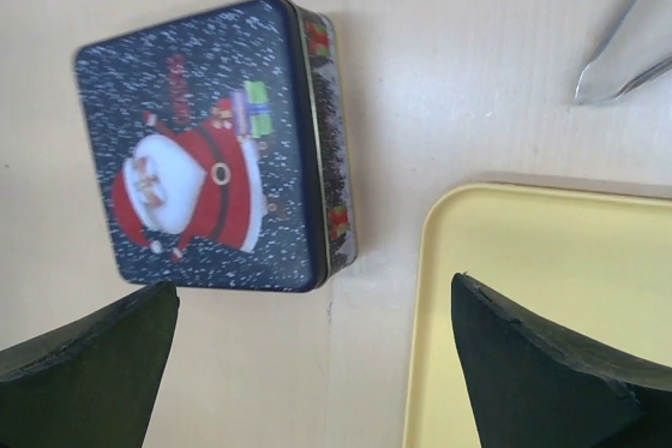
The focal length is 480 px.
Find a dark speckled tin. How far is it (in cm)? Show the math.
Position in the image: (213, 109)
Edges: (197, 14), (252, 288)
Size in pixels = sqrt((252 - 197)^2 + (288 - 14)^2) = 279 px
True size ≈ 16.5 cm
Distance from the camera = focal length * true size / size in pixels = 480 * 16.5 / 279 = 28.4 cm
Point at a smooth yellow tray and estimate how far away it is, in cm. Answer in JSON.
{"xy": [616, 267], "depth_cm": 25.6}
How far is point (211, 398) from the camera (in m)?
0.415
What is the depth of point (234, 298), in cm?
38.3
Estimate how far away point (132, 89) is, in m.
0.300
